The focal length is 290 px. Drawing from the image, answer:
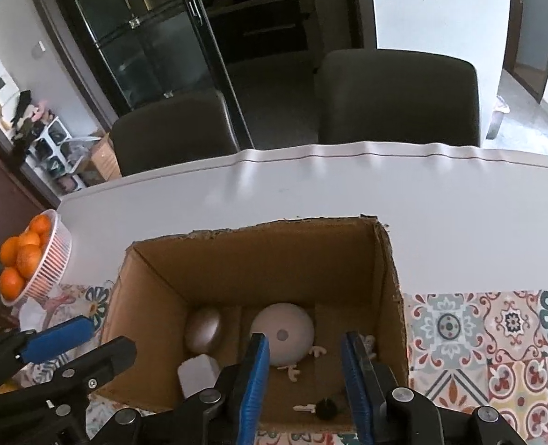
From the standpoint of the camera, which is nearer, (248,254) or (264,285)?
(248,254)

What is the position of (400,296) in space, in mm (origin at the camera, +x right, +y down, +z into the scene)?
(79, 45, 165)

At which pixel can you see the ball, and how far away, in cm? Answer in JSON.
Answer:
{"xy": [283, 331], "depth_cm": 28.5}

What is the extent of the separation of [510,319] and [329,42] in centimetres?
143.1

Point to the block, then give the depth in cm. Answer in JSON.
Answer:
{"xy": [199, 373], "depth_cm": 27.4}

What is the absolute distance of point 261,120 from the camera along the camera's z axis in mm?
2054

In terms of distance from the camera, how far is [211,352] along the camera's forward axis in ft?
1.01

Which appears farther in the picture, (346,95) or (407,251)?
(346,95)

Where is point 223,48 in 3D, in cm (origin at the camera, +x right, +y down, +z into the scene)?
(-62.2, -203.4, 288.4)

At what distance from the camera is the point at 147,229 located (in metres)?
0.51

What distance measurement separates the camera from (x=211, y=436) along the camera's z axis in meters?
0.06

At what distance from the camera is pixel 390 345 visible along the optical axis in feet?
0.62

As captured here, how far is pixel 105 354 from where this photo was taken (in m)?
0.12

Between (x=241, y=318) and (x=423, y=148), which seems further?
(x=423, y=148)

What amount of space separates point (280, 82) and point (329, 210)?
93.40 inches

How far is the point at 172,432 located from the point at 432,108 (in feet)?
2.31

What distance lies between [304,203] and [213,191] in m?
0.18

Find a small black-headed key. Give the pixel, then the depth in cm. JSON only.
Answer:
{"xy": [320, 408], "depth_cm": 24.2}

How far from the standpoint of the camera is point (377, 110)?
602 millimetres

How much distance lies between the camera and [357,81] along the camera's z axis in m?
0.58
